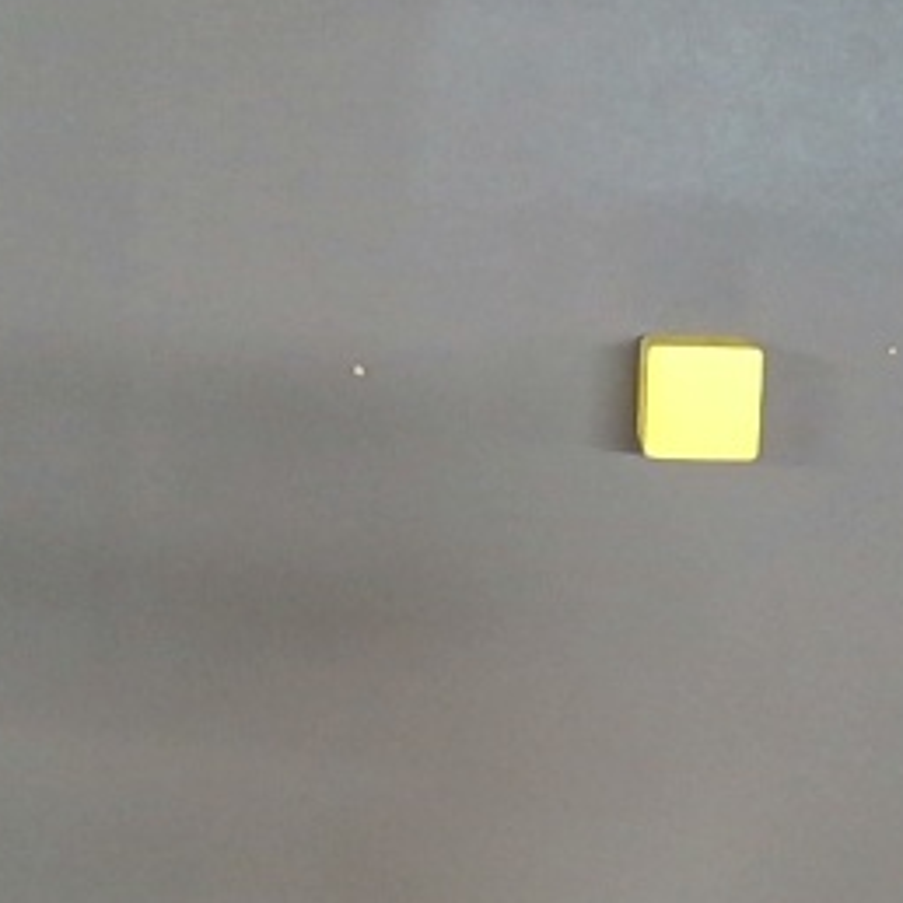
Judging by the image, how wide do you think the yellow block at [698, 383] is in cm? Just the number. 5.2
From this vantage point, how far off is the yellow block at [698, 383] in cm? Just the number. 57.4
